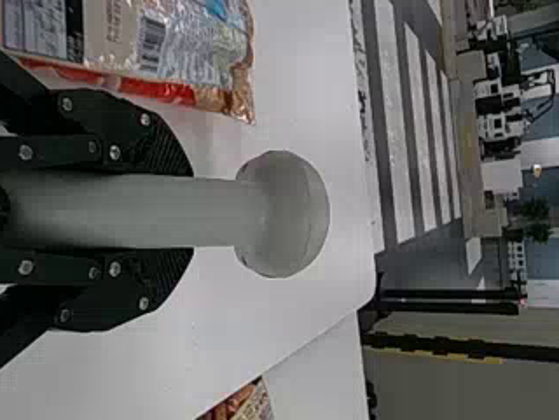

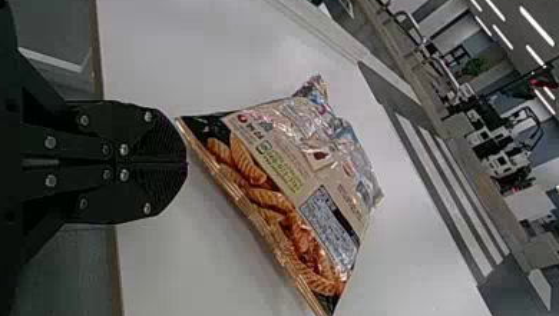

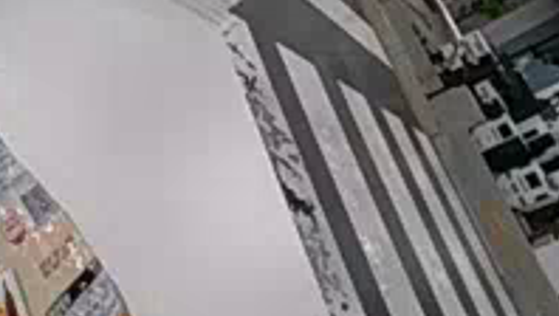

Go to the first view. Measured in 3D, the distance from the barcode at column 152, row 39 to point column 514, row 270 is 15.71 m.
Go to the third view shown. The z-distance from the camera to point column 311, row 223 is 2.82 m.
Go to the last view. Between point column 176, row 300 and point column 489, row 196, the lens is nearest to point column 176, row 300.
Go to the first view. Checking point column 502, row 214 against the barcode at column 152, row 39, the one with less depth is the barcode at column 152, row 39.
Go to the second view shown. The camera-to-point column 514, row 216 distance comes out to 6.40 m.
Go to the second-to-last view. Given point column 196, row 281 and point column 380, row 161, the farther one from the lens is point column 380, row 161.
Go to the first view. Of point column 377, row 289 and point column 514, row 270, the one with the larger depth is point column 514, row 270.
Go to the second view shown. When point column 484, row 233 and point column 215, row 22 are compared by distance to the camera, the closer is point column 215, row 22.
